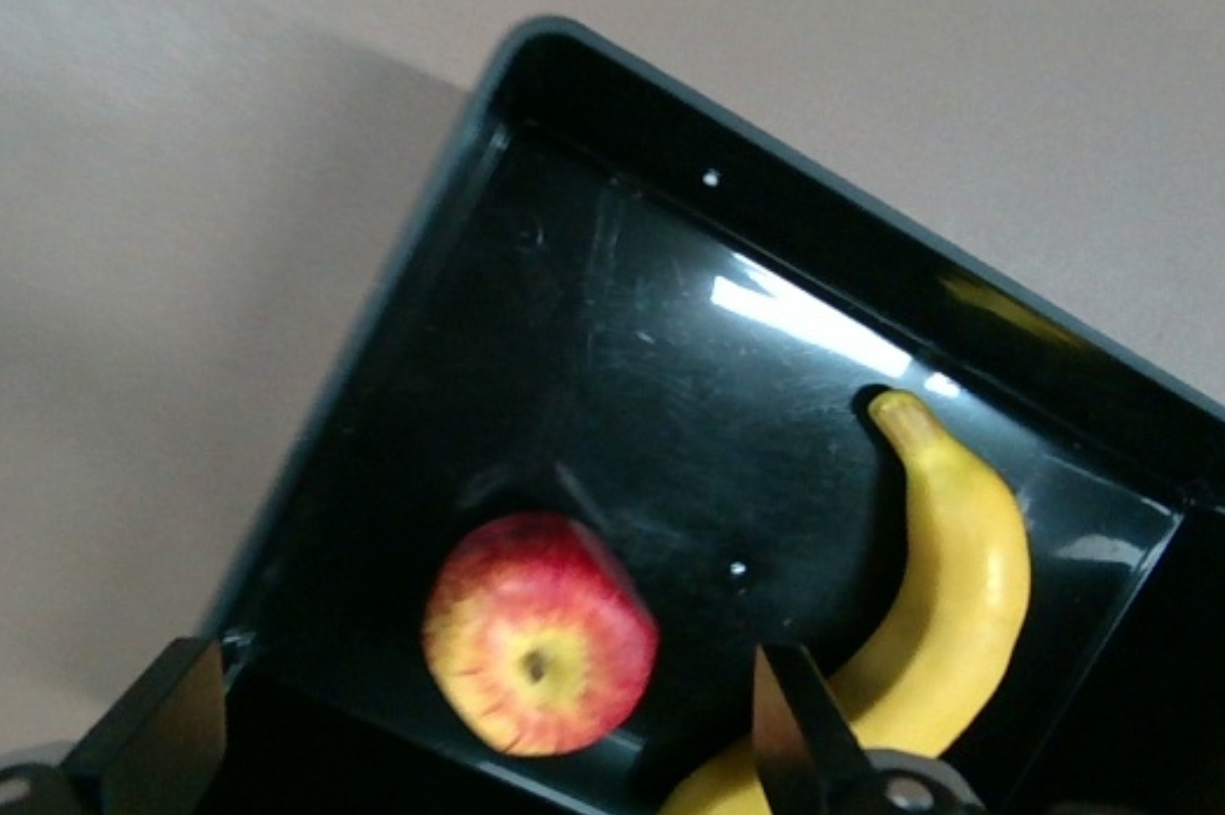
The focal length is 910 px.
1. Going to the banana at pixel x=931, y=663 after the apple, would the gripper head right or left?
Right.
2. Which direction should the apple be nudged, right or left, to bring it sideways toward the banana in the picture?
Right.
